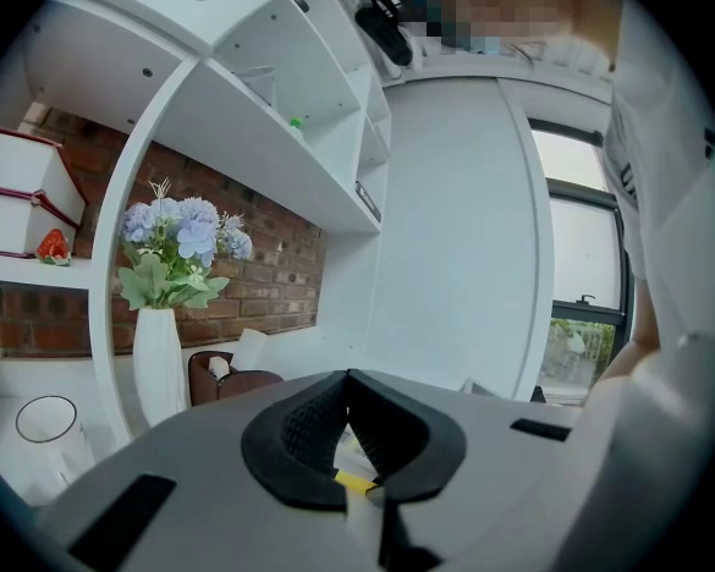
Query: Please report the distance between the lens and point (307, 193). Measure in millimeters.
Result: 442
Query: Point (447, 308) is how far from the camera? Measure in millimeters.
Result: 622
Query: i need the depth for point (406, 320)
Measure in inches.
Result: 26.3
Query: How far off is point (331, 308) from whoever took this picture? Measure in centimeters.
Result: 76.7
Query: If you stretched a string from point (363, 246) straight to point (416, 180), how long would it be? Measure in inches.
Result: 13.8
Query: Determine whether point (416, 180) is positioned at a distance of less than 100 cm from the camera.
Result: Yes
